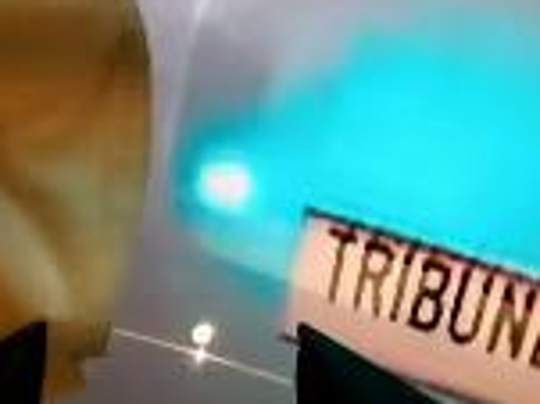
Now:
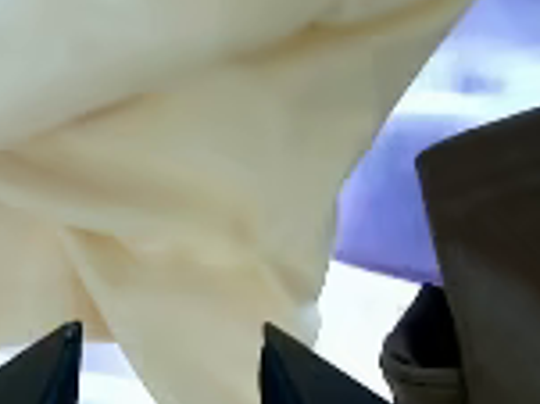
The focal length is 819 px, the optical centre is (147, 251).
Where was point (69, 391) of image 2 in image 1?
on the gripper
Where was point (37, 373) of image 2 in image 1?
on the gripper
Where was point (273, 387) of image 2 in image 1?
on the gripper
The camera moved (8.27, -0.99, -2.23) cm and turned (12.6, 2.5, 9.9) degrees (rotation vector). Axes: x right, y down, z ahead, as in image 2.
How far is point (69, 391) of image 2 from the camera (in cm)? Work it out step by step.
In image 1: it moves with the camera, so can't triangulate
Depth ≈ 15.1 cm
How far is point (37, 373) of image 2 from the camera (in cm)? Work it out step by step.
In image 1: it moves with the camera, so can't triangulate
Depth ≈ 13.8 cm
